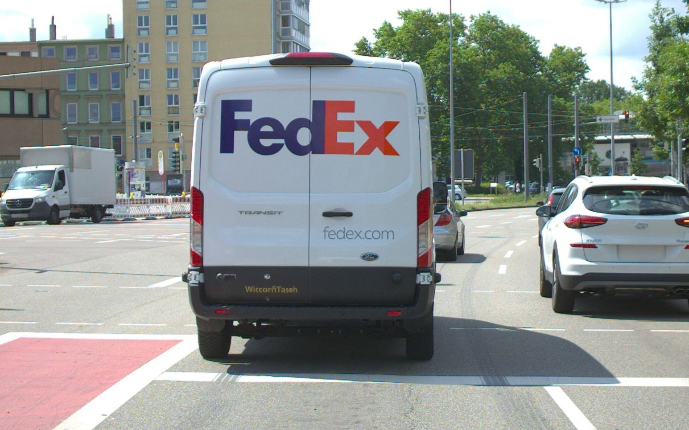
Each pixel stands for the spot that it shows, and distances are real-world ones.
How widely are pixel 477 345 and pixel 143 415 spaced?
5200 millimetres

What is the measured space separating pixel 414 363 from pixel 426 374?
1.74 feet

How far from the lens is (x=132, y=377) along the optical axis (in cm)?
1187

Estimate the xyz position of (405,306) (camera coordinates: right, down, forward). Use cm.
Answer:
(46, 69, 1166)

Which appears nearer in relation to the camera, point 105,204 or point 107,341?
point 107,341

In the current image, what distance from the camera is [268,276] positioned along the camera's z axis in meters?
11.7

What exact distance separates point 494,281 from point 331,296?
12.5m

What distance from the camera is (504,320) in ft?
56.0

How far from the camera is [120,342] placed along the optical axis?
47.1ft

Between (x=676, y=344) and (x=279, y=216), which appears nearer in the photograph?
(x=279, y=216)

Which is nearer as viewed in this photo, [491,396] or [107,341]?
[491,396]

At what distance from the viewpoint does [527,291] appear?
2164 cm

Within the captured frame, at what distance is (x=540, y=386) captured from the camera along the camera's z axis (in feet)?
37.5

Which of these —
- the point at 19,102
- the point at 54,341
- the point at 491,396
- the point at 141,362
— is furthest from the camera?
the point at 19,102

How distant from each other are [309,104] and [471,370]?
2591 millimetres

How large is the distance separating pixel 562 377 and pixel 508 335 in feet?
11.1

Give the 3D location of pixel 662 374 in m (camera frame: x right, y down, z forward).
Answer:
(2.51, 1.26, 12.08)

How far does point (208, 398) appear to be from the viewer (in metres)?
10.8

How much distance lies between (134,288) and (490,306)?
561cm

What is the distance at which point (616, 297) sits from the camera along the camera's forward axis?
17.7 meters

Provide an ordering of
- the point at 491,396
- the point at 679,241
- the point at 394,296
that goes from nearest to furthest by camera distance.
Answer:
the point at 491,396
the point at 394,296
the point at 679,241

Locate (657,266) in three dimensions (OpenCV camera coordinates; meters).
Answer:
(3.48, 0.57, 16.98)

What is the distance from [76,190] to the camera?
5792cm
